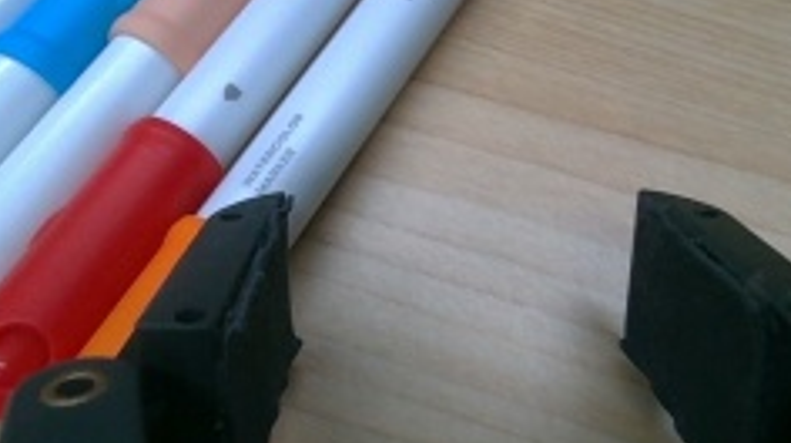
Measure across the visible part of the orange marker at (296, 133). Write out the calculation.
Physical size ≈ 1.5 cm
Endpoints: (273, 114), (340, 169)
Size in pixels = √((340 - 273)² + (169 - 114)²) = 87 px
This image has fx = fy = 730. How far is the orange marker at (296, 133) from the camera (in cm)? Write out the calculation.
Distance = focal length × physical size / size in pixels = 730 × 1.5 / 87 = 12.6 cm
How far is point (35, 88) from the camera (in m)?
0.12
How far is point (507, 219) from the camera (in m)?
0.12
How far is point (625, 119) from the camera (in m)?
0.13
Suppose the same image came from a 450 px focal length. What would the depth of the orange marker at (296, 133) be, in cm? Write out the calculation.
Distance = focal length × physical size / size in pixels = 450 × 1.5 / 87 = 7.8 cm
